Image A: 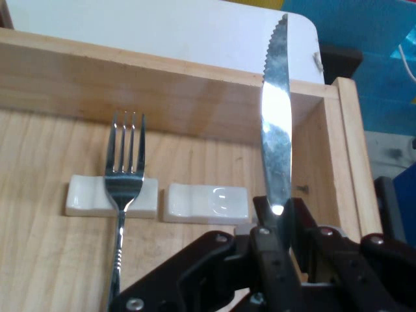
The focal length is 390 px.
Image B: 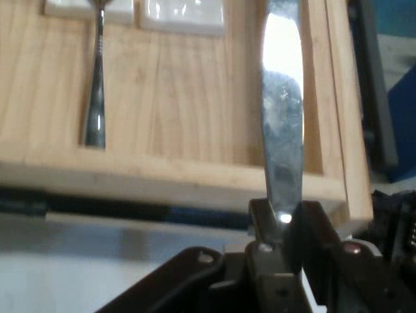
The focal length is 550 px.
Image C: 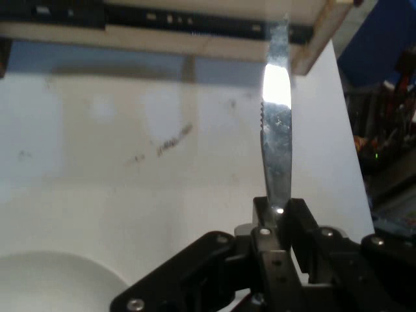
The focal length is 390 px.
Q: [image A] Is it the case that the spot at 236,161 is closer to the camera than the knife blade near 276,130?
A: no
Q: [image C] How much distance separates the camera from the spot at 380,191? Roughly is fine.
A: Looks like 68 centimetres.
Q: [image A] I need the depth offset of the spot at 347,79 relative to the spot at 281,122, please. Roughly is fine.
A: It's 17 centimetres farther away.
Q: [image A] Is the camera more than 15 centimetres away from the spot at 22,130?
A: yes
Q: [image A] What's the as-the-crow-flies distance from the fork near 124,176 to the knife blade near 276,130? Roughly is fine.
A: They're about 18 centimetres apart.
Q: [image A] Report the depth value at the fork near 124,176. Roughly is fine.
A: About 33 centimetres from the camera.
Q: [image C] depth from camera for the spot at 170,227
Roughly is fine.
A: The depth is 34 centimetres.
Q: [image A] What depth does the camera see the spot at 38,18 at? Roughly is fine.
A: Roughly 46 centimetres from the viewpoint.
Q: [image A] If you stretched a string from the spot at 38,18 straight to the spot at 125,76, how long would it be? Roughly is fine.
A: 21 centimetres or so.
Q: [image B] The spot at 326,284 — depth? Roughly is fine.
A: That's 15 centimetres.
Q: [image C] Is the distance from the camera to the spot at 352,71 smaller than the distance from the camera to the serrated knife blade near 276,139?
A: no
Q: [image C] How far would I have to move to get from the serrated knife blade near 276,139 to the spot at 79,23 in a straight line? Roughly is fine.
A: About 24 centimetres apart.
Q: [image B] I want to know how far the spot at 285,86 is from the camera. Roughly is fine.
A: That's 18 centimetres.
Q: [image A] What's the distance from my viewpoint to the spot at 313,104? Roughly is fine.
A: The camera is 35 centimetres from the spot at 313,104.
